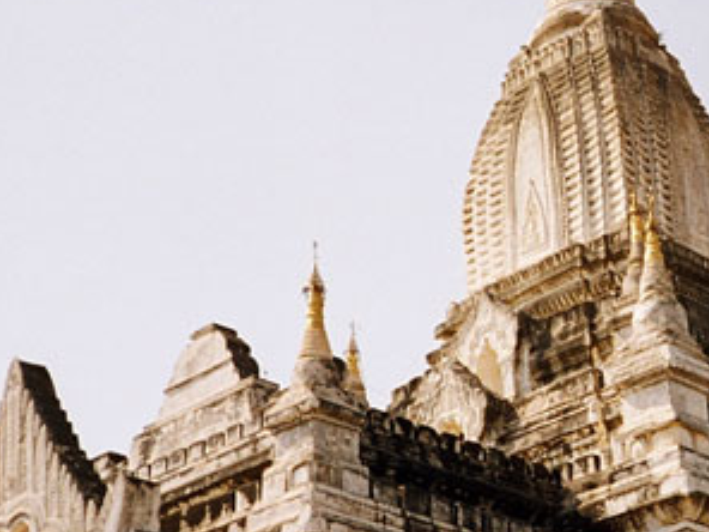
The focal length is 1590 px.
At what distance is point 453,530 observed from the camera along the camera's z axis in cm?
1684

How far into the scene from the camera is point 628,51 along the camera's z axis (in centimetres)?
2823

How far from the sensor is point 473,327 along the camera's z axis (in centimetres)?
2611

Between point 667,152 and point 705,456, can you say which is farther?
point 667,152

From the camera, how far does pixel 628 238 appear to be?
25364 mm

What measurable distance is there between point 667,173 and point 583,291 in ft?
9.74

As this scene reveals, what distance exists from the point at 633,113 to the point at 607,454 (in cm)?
875

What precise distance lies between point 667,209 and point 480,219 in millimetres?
3623

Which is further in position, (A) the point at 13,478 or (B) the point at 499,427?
(B) the point at 499,427

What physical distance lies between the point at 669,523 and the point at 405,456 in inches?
126

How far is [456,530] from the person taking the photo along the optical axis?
16.9 meters

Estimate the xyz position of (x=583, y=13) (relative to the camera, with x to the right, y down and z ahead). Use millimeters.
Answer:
(4253, -4715, 29324)

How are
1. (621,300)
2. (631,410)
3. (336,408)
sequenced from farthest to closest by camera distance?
(621,300)
(631,410)
(336,408)

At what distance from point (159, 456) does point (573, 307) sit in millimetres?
8046

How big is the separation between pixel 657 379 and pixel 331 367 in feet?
15.6

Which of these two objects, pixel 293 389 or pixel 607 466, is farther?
pixel 607 466

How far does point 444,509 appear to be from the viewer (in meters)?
17.1

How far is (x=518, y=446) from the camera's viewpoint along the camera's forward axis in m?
23.1

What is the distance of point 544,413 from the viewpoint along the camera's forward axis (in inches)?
905

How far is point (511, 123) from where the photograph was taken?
28932mm

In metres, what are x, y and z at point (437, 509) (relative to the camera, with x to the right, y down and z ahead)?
(0.89, 2.59, 17.10)

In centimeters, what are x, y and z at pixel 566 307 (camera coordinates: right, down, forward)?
(343, 68, 2562)

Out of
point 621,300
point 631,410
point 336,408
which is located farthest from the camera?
point 621,300
